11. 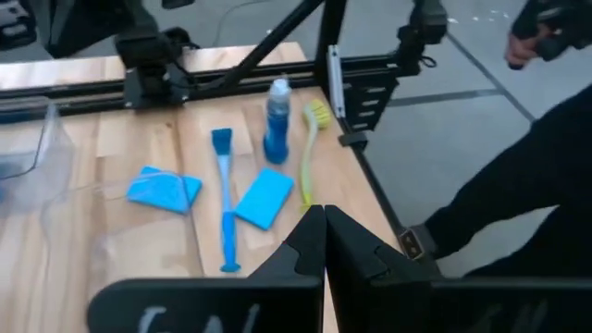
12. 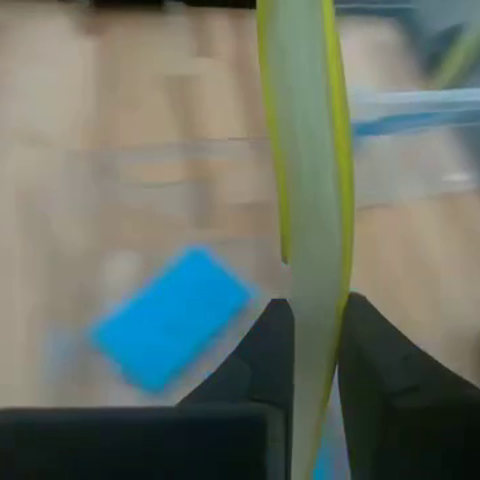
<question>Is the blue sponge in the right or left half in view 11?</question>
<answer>left</answer>
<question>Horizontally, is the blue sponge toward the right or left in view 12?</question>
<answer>left</answer>
